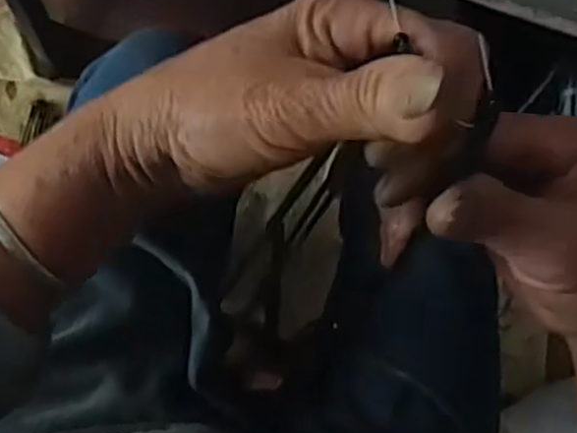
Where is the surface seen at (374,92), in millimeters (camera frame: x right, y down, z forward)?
(24, -36, 226)

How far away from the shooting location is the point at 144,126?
0.835ft

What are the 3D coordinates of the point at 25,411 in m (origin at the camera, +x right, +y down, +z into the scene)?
(-0.153, 0.112, 0.441)

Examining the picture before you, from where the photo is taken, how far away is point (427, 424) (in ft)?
1.696

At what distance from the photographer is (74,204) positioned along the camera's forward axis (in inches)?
10.37

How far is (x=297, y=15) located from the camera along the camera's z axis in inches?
9.84

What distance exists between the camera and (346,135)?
0.234 meters

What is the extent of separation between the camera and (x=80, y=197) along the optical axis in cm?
26.3

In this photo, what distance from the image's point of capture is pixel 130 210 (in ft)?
0.916

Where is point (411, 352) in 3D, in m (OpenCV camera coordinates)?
(0.087, 0.098, 0.571)

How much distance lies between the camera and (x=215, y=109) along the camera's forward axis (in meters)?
0.245

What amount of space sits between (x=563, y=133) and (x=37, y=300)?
200mm

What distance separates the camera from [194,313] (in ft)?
1.637
